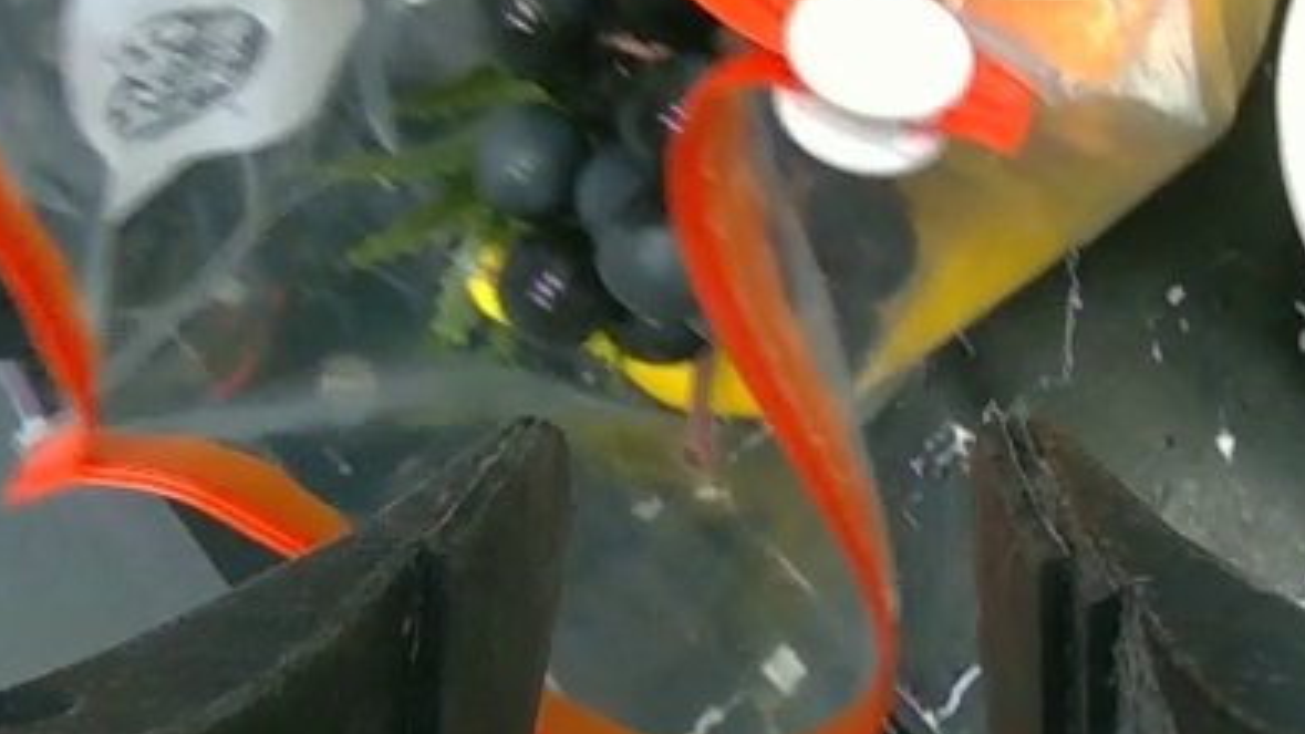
In reality, the dark round fruit seen at (526, 141) is 0.6 inches wide.
